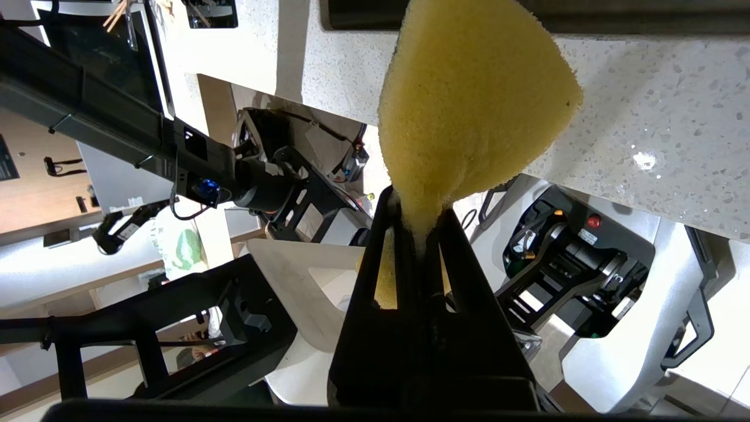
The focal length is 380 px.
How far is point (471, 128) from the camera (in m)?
0.096
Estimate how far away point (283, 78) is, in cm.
59.2
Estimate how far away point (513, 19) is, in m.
0.093
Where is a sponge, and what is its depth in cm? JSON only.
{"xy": [469, 100], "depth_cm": 9.5}
